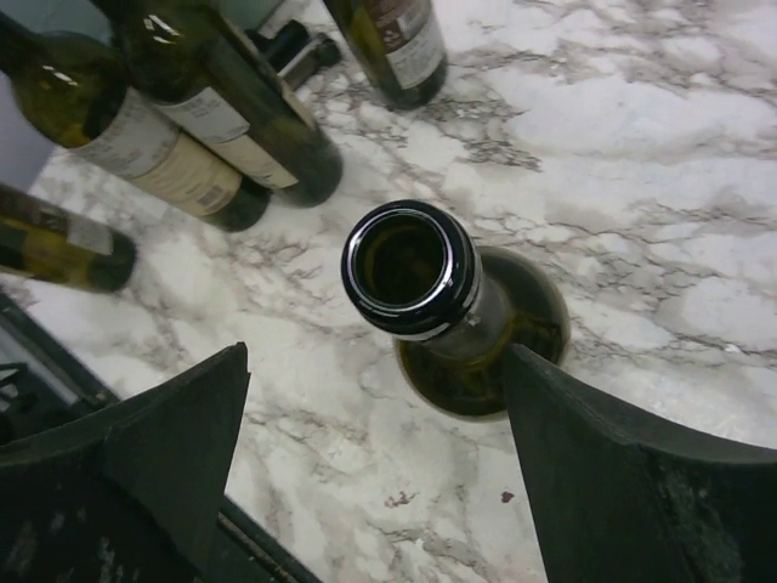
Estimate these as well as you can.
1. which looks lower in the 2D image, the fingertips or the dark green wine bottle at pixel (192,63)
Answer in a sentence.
The fingertips are lower in the 2D image.
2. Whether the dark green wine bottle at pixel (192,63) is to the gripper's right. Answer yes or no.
No.
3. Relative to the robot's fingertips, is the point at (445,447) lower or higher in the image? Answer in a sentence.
The point at (445,447) is lower in the image.
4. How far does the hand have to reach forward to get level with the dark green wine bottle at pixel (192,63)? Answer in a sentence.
For the fingertips to be even with the dark green wine bottle at pixel (192,63), the arm must advance 198 mm.
